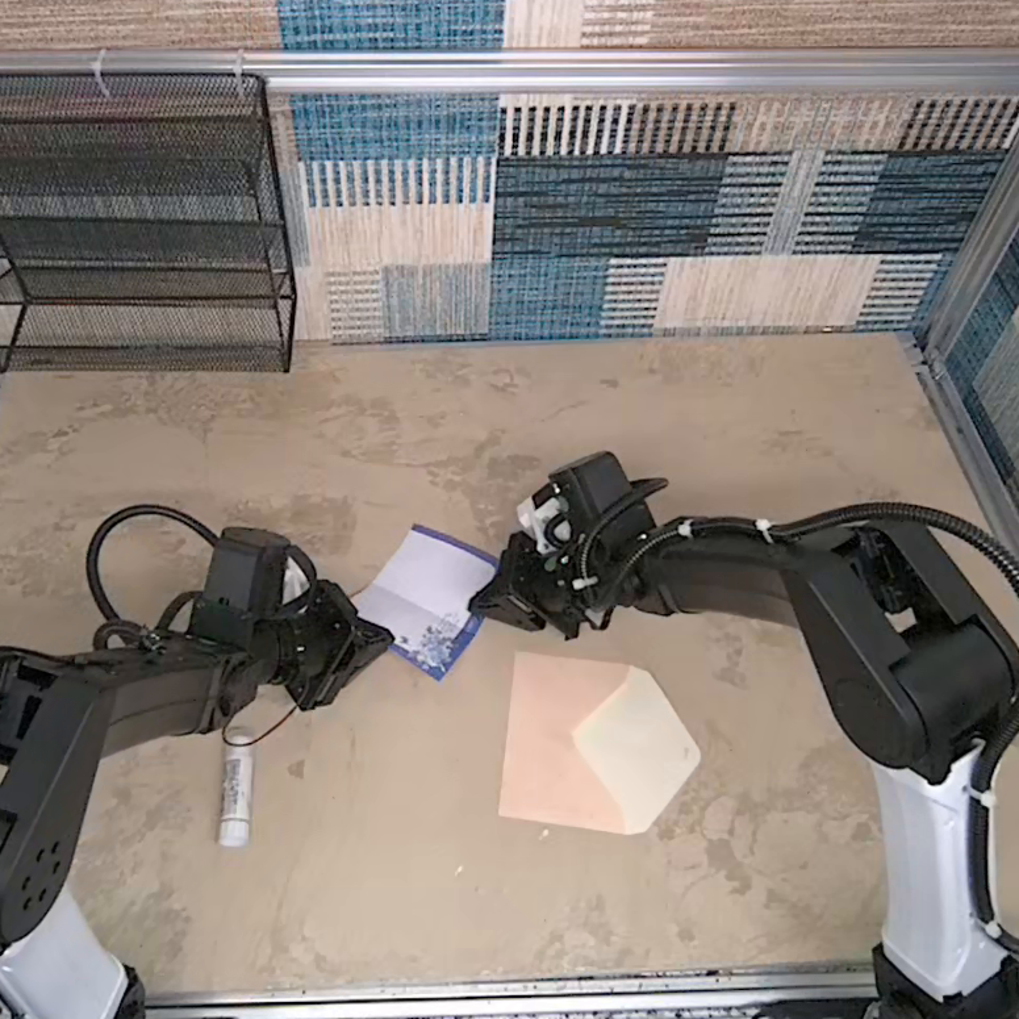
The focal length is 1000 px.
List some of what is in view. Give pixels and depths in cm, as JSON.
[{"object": "black wire shelf rack", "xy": [94, 218], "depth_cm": 111.6}]
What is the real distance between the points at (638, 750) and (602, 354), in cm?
50.6
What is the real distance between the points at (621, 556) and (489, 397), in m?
0.415
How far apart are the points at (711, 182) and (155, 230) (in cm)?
62.4
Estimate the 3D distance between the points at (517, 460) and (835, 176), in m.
0.467
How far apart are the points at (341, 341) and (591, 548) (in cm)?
54.2
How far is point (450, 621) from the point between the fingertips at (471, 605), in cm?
2.6
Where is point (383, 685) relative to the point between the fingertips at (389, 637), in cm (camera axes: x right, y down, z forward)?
-0.7, 4.8, 0.8
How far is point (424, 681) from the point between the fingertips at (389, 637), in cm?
5.2
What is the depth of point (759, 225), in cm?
114.3
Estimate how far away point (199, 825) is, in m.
0.870
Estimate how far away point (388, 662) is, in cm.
93.1
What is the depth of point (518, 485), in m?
1.094
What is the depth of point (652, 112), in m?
1.027
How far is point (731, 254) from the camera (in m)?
1.174
